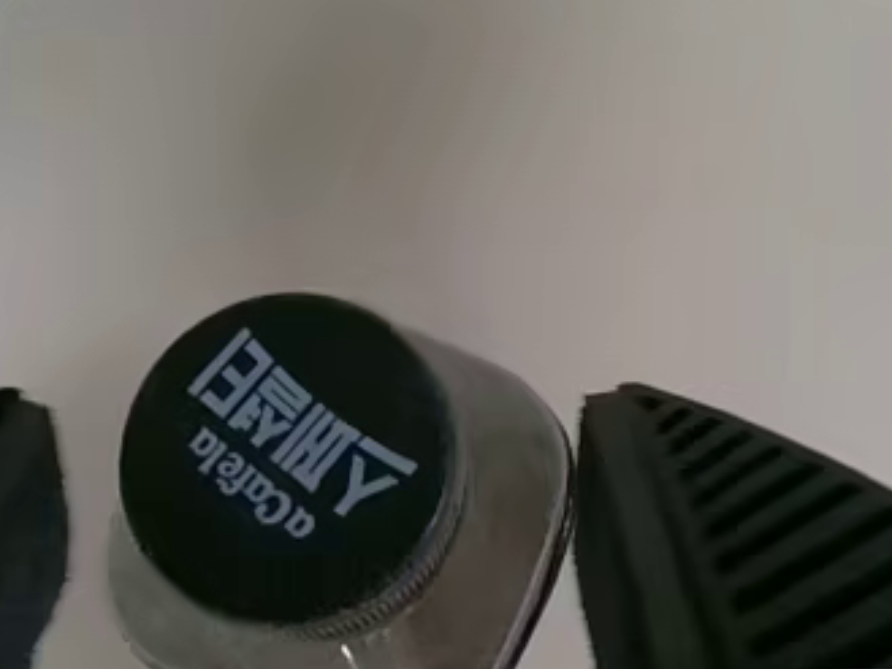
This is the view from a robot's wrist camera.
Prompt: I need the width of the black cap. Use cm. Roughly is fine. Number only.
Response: 4

